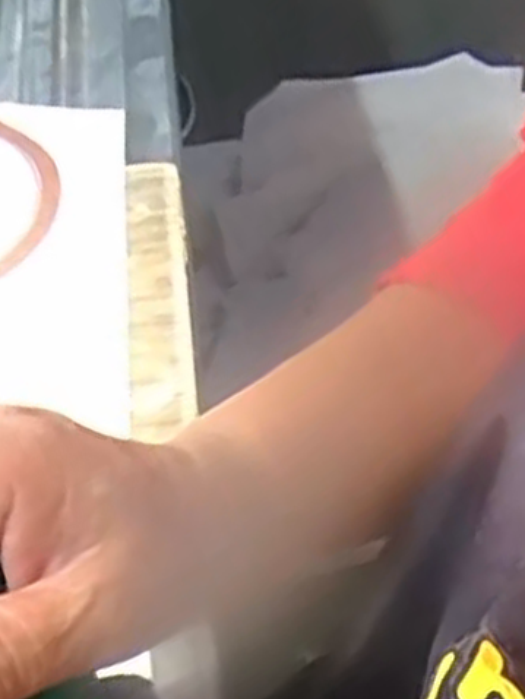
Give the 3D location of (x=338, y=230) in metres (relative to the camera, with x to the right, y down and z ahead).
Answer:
(0.083, -0.128, 1.240)

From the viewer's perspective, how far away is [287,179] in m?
1.22

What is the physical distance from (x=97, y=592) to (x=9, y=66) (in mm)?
393

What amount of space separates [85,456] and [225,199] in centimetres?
94.9

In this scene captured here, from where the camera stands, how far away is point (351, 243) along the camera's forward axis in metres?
1.24

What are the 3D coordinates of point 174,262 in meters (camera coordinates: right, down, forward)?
(-0.035, -0.035, 0.460)

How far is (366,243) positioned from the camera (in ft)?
4.11

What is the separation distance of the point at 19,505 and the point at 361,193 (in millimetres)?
1055

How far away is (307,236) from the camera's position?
4.019ft

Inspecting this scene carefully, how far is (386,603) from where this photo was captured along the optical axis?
0.31m

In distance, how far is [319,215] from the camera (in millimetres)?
1235

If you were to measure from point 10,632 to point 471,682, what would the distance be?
0.10m

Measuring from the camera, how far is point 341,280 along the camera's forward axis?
1231mm

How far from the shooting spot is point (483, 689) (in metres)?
0.22

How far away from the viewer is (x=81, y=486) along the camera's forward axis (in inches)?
9.60

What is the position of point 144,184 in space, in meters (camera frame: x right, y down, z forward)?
(-0.051, -0.070, 0.494)
